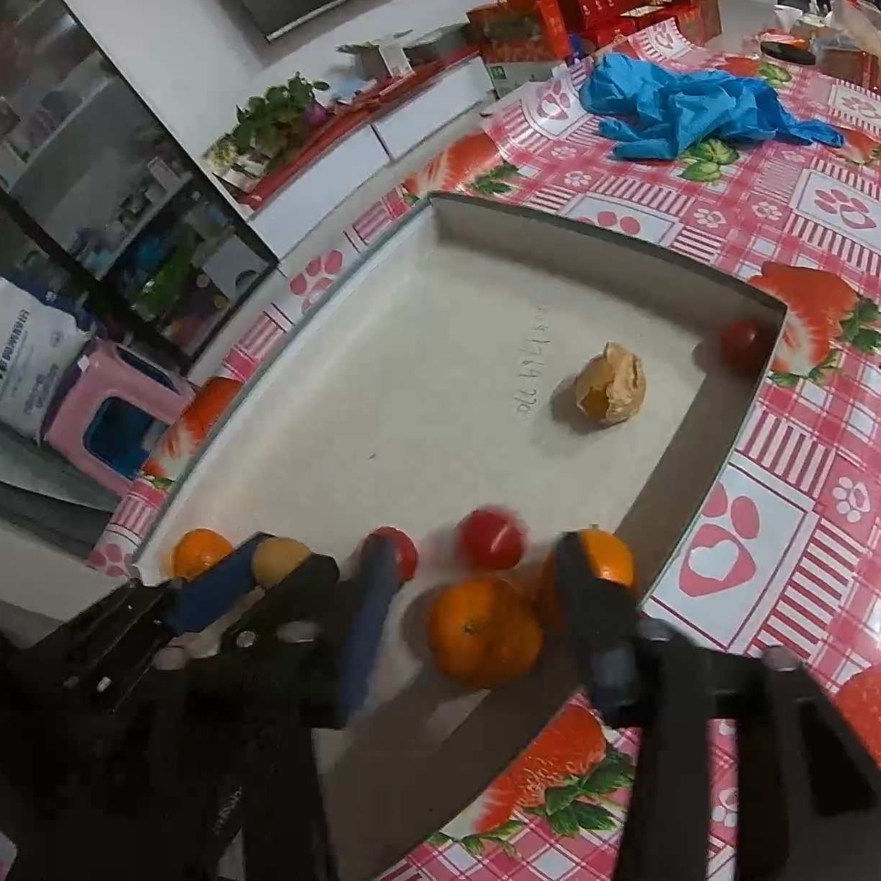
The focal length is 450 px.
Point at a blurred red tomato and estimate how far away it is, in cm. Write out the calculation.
Position in the image: (490, 538)
Edges: (456, 539), (526, 539)
Span in the image = 526 - 456 = 70 px
True span ~ 2.6 cm
Distance from the camera = focal length * true span / span in the image = 450 * 2.6 / 70 = 16.7 cm
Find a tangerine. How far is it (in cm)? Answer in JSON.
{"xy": [485, 632], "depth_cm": 12.7}
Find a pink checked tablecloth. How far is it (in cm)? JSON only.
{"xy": [847, 448], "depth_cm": 13.8}
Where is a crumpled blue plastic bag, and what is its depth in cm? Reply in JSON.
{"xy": [695, 111], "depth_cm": 22.6}
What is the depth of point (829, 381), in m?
0.153
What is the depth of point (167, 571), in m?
0.198
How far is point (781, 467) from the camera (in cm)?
14.8
